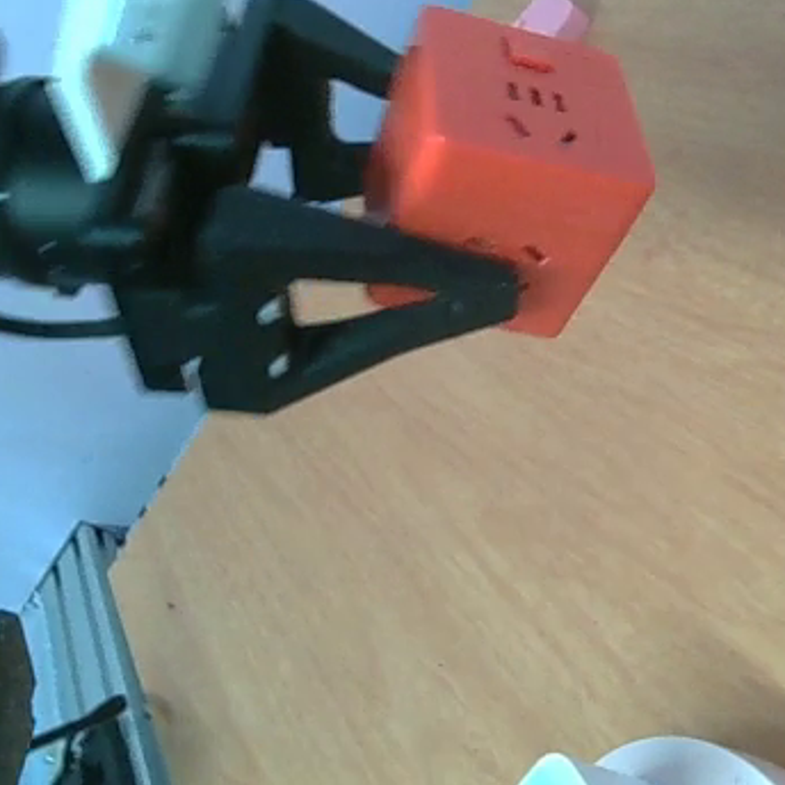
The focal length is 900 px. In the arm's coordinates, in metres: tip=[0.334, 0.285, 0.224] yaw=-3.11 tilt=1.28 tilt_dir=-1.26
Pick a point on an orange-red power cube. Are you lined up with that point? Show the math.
Orange-red power cube: pixel (510, 154)
Spot straight below the gripper: right of the picture
Gap right in the picture ≈ -0.009 m
Gap up in the picture ≈ 0.129 m
Picture right, in the arm's axes = (cos(yaw), sin(yaw)) = (cos(-3.11), sin(-3.11)) = (-1.000, -0.032)
Picture up, in the arm's axes = (-sin(yaw), cos(yaw)) = (0.032, -1.000)
Move = gap right × picture right + gap up × picture up = -0.009 × (-1.000, -0.032) + 0.129 × (0.032, -1.000) = (0.013, -0.129) m
Goal = tip + move = (0.334, 0.285) + (0.013, -0.129) = (0.347, 0.156) m
Distance to move = √(0.013² + (-0.129)²) = 0.130 m
Lined up (within 0.02 m)? 0.130 ≥ 0.02, so no
